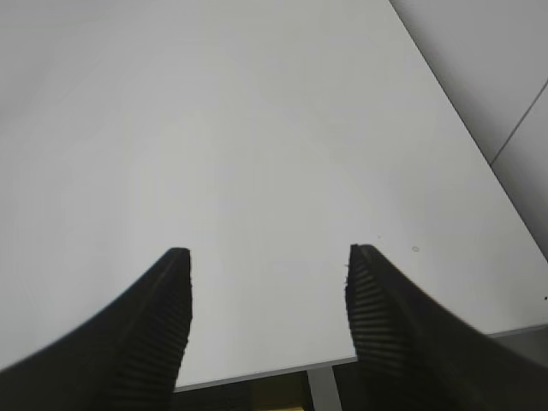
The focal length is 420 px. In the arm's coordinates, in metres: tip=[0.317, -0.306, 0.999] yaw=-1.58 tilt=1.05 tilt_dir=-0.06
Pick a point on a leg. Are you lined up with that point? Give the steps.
Leg: at (320, 389)
Where the gripper would land, going straight down: (242, 410)
Gap right in the picture ≈ 0.075 m
Gap up in the picture ≈ 0.028 m
Picture right, in the arm's axes = (cos(yaw), sin(yaw)) = (cos(-1.58), sin(-1.58)) = (-0.009, -1.000)
Picture up, in the arm's axes = (-sin(yaw), cos(yaw)) = (1.000, -0.009)
Move = gap right * picture right + gap up * picture up = 0.075 * (-0.009, -1.000) + 0.028 * (1.000, -0.009) = (0.027, -0.075) m
New position = tip + move = (0.317, -0.306) + (0.027, -0.075) = (0.344, -0.381) m
Length of the move = sqrt(0.027^2 + (-0.075)^2) = 0.080 m
Lined up (within 0.02 m)? 0.080 >= 0.02, so no
